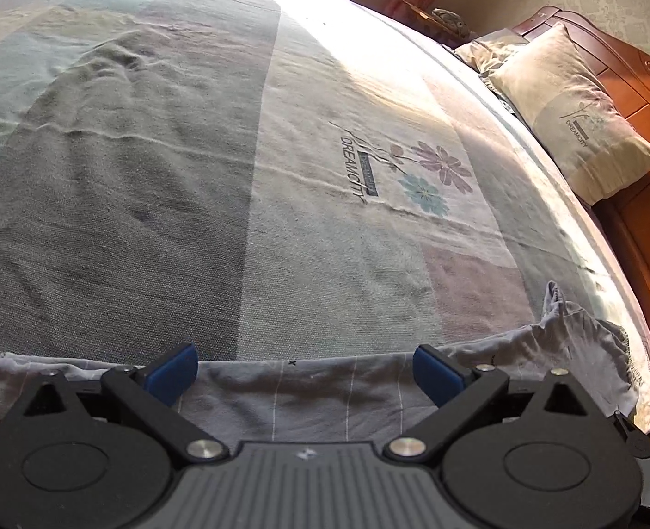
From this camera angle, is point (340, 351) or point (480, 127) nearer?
point (340, 351)

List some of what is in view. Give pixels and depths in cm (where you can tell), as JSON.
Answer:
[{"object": "bed sheet", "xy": [217, 184], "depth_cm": 25.7}, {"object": "pillow", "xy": [573, 107], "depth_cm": 78.5}, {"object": "wooden headboard", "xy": [634, 92]}]

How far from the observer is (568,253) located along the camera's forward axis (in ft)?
1.744

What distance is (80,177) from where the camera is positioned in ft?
0.675

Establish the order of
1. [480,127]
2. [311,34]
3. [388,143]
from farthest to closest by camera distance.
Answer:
[480,127] → [311,34] → [388,143]

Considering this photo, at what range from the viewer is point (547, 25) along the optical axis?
1.110 meters

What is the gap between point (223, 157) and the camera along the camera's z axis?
0.907 feet

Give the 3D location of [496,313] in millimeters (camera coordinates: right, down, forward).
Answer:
(182, 51, 329)

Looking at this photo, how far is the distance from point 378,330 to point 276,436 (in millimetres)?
112

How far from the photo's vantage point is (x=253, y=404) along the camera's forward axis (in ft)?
0.589

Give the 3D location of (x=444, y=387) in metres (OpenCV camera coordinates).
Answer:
(0.044, 0.045, 0.116)

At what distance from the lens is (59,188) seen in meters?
0.194

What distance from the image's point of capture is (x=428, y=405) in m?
0.229

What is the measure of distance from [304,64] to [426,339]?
1.399ft

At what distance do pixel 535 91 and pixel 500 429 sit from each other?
4.067 feet

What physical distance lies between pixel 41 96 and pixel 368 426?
0.410 meters

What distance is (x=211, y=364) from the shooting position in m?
0.180

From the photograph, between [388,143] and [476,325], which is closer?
[476,325]
